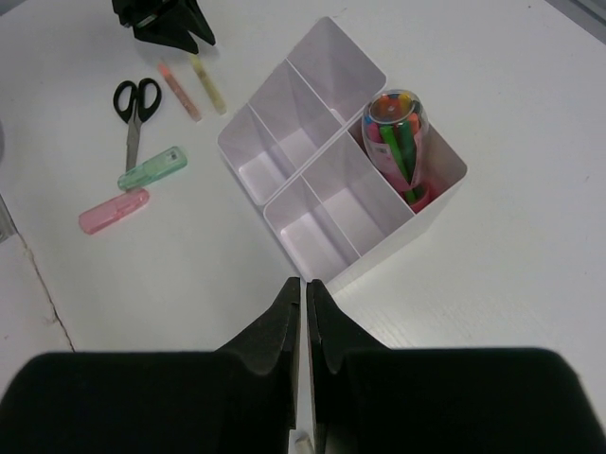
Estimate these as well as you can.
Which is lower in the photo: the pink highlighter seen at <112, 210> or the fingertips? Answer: In the photo, the fingertips appear lower than the pink highlighter seen at <112, 210>.
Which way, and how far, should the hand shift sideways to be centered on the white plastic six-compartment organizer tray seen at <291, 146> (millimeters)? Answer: That's 17 mm left.
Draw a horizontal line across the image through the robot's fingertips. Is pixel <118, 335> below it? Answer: Yes.
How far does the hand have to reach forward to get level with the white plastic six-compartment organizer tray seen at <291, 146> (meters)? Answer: 0.284 m forward.
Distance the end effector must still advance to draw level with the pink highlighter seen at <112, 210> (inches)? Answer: 8.9 in forward.
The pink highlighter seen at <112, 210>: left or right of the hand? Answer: I'm going with left.
